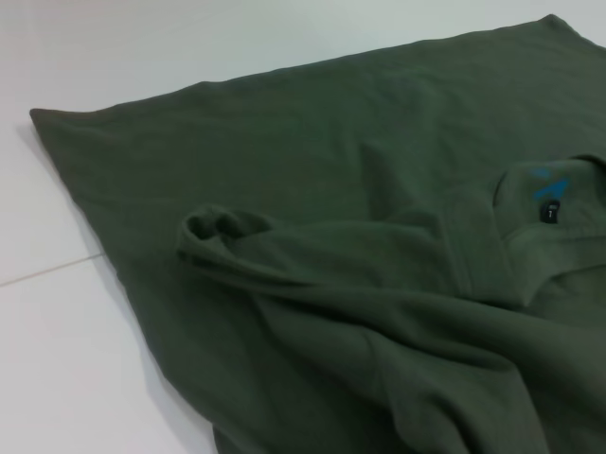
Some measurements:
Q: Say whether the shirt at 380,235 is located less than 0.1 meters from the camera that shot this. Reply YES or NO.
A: NO.
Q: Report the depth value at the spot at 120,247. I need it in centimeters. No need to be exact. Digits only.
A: 32
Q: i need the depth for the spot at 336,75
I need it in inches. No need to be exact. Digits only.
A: 20
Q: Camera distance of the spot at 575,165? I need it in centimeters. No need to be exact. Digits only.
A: 39
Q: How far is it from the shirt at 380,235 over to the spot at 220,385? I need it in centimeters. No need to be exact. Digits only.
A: 13
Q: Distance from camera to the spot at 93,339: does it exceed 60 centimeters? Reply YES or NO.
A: NO.
